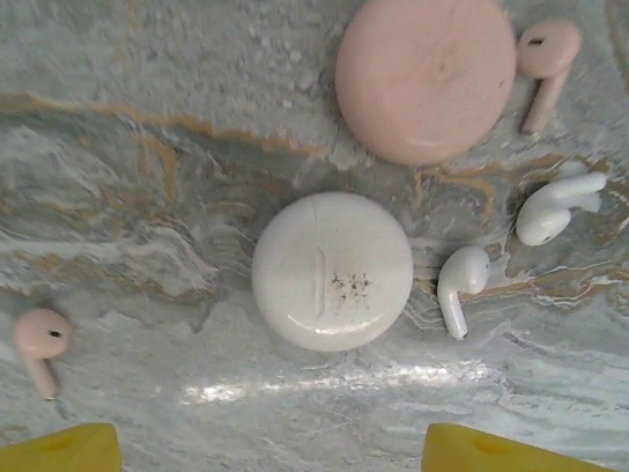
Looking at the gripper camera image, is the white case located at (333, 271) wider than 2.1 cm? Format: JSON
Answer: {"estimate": true}
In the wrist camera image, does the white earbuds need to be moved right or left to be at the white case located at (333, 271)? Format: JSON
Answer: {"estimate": "left"}
